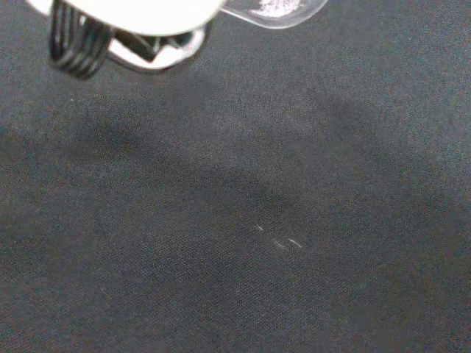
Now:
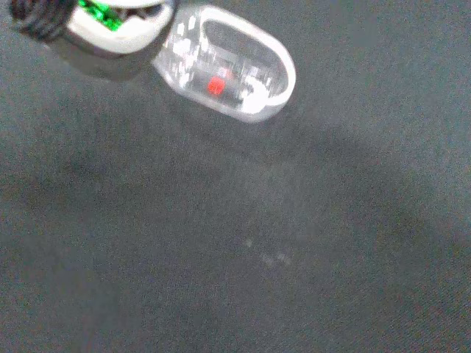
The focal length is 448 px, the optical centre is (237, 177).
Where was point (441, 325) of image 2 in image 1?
[448, 300]
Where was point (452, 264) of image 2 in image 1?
[457, 240]
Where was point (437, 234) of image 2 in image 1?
[443, 211]
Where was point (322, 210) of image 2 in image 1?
[332, 191]
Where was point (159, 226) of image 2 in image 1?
[170, 212]
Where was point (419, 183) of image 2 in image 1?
[425, 160]
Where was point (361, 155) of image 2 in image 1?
[368, 133]
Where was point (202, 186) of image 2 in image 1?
[211, 169]
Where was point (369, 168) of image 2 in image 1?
[376, 145]
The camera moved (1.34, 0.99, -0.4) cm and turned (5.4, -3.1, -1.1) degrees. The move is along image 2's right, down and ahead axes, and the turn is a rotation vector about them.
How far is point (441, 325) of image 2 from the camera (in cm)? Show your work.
Same point in image 1: (448, 300)
Lens distortion: small
Without the rotation = (448, 300) rotated by (-5.4, 3.1, 1.1) degrees = (483, 356)
Parallax in x = 483 - 441 = 42 px
Pixels from centre = 483 - 237 = 246 px
Depth = (focal length * move right - pixels from centre * move ahead) / parallax = (448 * 1.34 - 246 * (-0.4)) / 42 = (600.32 - (-98.4)) / 42 = 698.72 / 42 = 16.6 cm
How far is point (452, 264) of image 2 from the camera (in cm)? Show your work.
Same point in image 1: (457, 240)
Lens distortion: small
Without the rotation = (457, 240) rotated by (-5.4, 3.1, 1.1) degrees = (491, 291)
Parallax in x = 491 - 452 = 39 px
Pixels from centre = 491 - 237 = 254 px
Depth = (focal length * move right - pixels from centre * move ahead) / parallax = (448 * 1.34 - 254 * (-0.4)) / 39 = (600.32 - (-101.6)) / 39 = 701.92 / 39 = 18.0 cm
